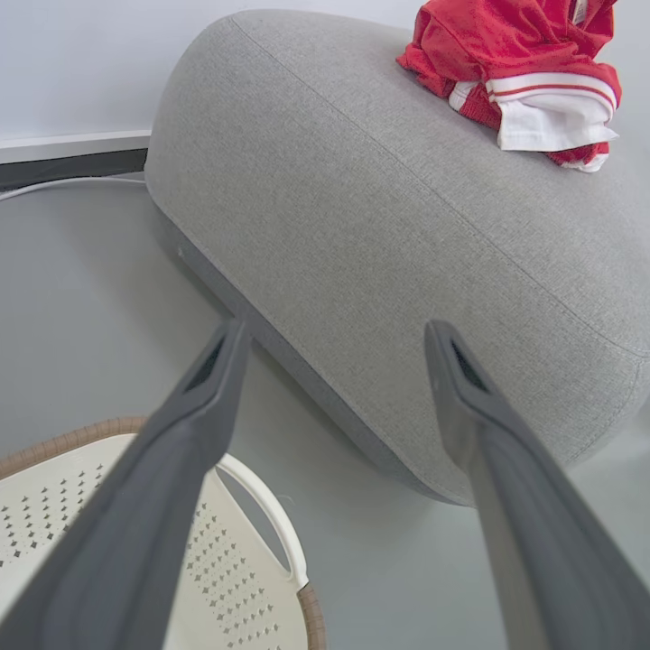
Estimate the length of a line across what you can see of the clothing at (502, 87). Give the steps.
True size ≈ 17.6 cm
Edge pixels: (424, 87), (620, 87)
Apparent size = 620 - 424 = 196 px
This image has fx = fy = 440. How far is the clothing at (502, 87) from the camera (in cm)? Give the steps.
Depth = focal length × true size / apparent size = 440 × 17.6 / 196 = 39.5 cm
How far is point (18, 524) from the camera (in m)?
0.300
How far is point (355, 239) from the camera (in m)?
0.383
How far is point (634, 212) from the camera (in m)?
0.487
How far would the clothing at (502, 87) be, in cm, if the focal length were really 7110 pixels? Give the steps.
Depth = focal length × true size / apparent size = 7110 × 17.6 / 196 = 638.4 cm
